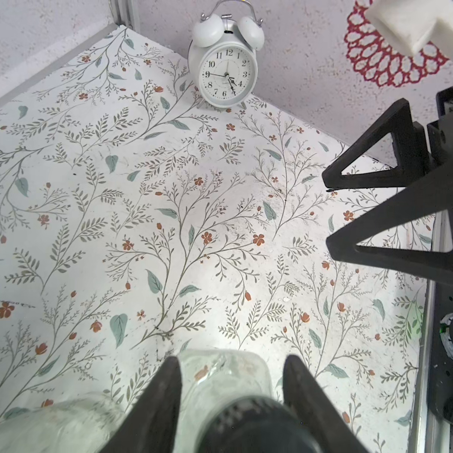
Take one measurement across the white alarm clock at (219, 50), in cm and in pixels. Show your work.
Physical size ≈ 10.1 cm
Edge pixels: (190, 45), (255, 58)
Apparent size = sqrt((255 - 190)^2 + (58 - 45)^2) = 66 px
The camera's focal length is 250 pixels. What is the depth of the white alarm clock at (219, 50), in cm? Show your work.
Depth = focal length * physical size / apparent size = 250 * 10.1 / 66 = 38.3 cm
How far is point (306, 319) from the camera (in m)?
0.33
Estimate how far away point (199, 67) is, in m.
0.39
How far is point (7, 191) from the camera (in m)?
0.33
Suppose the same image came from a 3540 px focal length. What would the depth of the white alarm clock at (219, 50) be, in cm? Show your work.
Depth = focal length * physical size / apparent size = 3540 * 10.1 / 66 = 541.7 cm
